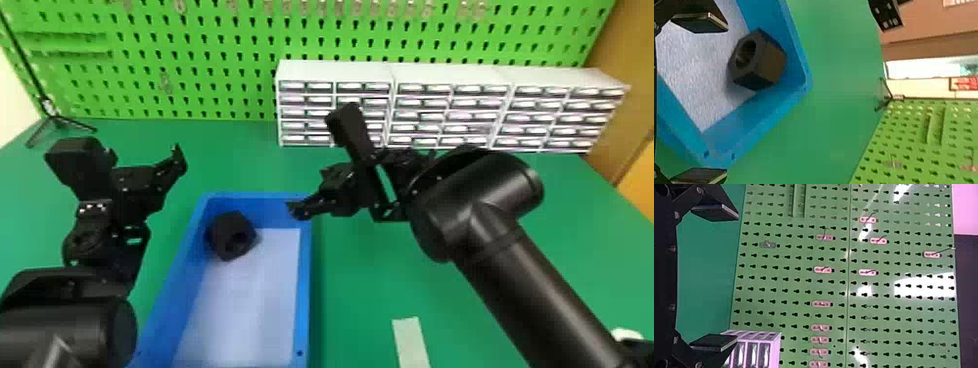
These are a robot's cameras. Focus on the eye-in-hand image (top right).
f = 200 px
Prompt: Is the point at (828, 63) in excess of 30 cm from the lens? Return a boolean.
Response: True

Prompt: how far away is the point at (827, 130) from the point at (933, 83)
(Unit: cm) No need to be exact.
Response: Best guess: 110 cm.

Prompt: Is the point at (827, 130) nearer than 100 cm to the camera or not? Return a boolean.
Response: True

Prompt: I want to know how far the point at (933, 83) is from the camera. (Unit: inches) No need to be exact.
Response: I'd estimate 53 in.

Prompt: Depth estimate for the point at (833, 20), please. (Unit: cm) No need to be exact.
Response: It's roughly 65 cm from the lens.

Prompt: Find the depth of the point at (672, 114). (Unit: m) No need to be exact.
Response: About 0.19 m.

